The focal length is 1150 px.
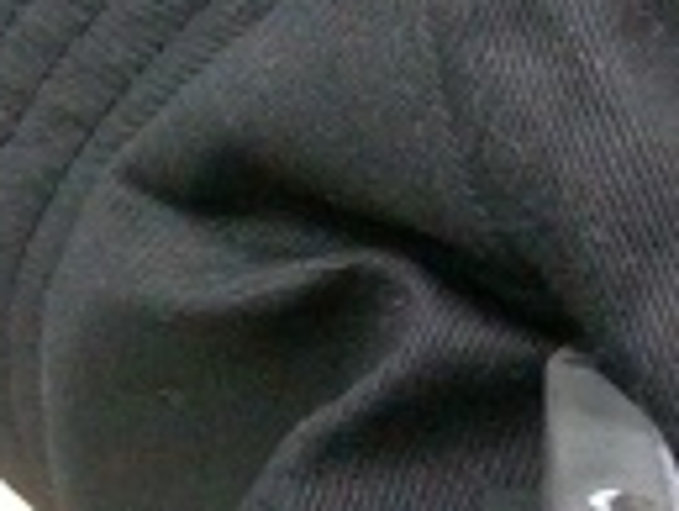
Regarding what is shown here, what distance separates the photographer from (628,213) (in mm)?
86

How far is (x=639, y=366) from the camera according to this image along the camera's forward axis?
0.087 metres

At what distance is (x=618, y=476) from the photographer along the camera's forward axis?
78mm

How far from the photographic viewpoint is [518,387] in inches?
3.71

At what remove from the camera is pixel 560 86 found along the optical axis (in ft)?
0.284

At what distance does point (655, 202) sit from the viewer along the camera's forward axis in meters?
0.086
